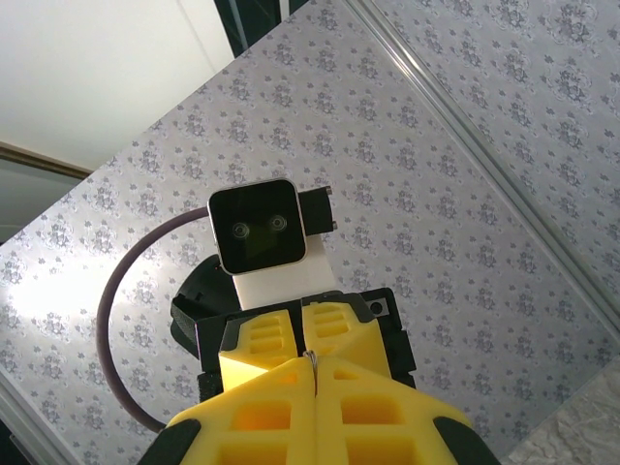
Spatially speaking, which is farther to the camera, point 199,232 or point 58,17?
point 58,17

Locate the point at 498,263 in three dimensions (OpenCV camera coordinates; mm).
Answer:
(386, 64, 777)

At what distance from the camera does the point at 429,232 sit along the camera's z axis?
0.774 meters

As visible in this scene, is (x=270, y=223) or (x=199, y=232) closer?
(x=270, y=223)

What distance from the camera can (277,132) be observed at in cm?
76.8

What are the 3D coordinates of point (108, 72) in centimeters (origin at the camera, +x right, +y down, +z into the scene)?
(-111.3, -88.1, 205.2)

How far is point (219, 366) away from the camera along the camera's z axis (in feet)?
0.573

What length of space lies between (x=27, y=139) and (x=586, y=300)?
252.2 centimetres

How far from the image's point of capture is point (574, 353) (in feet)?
2.555

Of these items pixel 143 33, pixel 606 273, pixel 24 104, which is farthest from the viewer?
pixel 143 33

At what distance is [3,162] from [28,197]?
0.383m

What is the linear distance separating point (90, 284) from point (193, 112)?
0.397 metres

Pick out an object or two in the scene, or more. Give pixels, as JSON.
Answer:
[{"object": "wire", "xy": [312, 359]}]

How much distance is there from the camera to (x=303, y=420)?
2.50 inches

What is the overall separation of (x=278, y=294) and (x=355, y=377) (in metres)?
0.117

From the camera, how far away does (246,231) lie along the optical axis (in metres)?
0.186

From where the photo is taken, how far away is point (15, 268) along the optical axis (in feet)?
2.412

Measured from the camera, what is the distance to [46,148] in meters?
2.177
